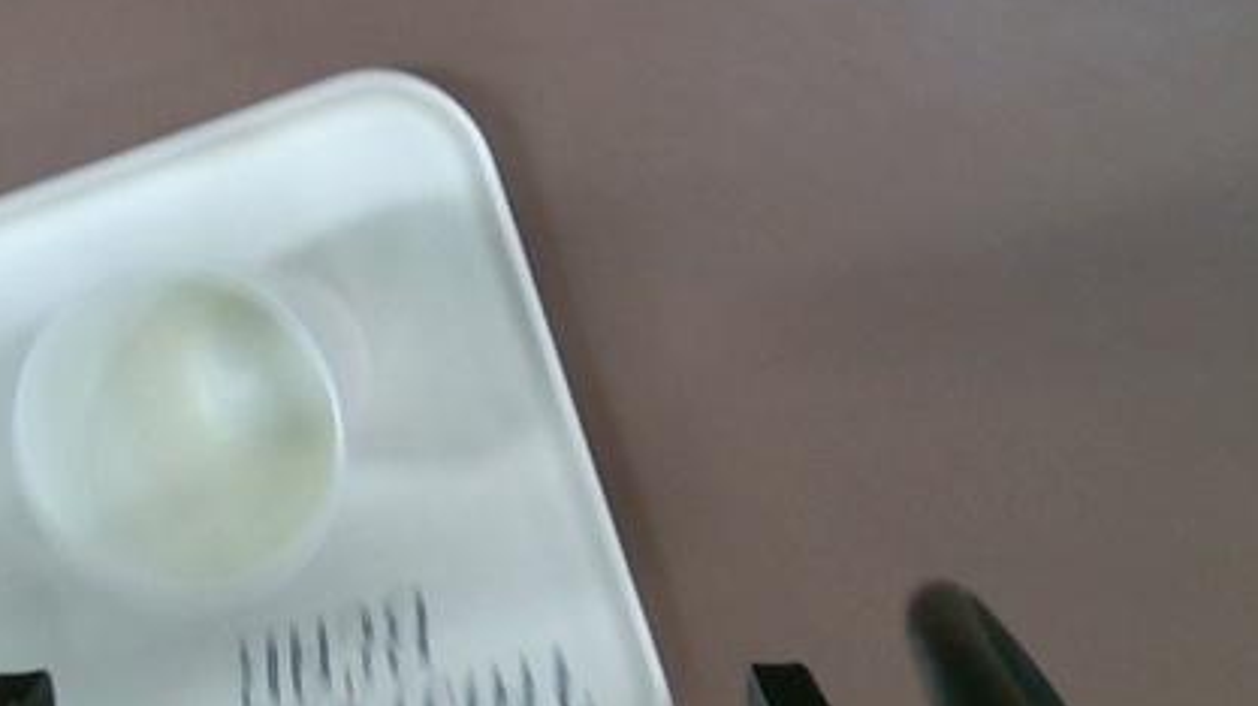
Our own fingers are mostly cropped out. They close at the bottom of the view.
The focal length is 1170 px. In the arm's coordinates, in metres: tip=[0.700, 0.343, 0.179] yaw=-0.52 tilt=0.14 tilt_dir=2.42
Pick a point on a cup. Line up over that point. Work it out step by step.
Cup: at (179, 411)
Going straight down, the gripper lands at: (516, 413)
Gap right in the image ≈ -0.100 m
Gap up in the image ≈ -0.001 m
Image right, in the arm's axes = (cos(yaw), sin(yaw)) = (cos(-0.52), sin(-0.52)) = (0.868, -0.497)
Image up, in the arm's axes = (-sin(yaw), cos(yaw)) = (0.497, 0.868)
Move = gap right × image right + gap up × image up = -0.100 × (0.868, -0.497) + (-0.001) × (0.497, 0.868) = (-0.087, 0.049) m
New position = tip + move = (0.700, 0.343) + (-0.087, 0.049) = (0.613, 0.392) m
Length of the move = √((-0.087)² + 0.049²) = 0.100 m
Lined up before moving (within 0.02 m)? 0.100 ≥ 0.02, so no
